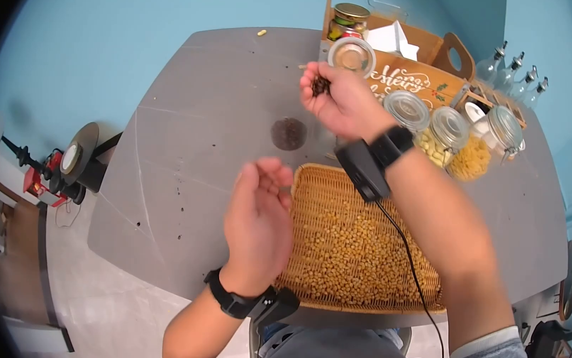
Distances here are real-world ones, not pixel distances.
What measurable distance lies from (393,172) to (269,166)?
0.438 ft

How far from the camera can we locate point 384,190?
21.0 centimetres

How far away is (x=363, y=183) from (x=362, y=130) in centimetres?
6.3

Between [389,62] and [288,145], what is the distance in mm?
278

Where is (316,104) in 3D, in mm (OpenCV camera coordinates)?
(40, -102, 283)

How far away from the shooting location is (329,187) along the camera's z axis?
0.42 metres

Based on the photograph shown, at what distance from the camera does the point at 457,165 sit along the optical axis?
385 mm

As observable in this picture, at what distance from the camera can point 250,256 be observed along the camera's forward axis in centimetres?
19.5

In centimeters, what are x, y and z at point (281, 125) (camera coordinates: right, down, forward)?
(-1.0, -11.4, 46.1)

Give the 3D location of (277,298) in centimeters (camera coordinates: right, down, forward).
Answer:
(-1.2, 13.6, 22.3)

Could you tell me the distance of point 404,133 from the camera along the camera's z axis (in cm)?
21.1

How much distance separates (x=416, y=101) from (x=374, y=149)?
213mm

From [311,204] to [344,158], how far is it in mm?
209

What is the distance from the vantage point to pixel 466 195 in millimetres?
174

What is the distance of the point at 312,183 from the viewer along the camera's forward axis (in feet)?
1.40

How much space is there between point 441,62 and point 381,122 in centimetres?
46.9

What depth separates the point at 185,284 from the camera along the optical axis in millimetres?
355

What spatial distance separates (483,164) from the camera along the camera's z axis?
13.57 inches
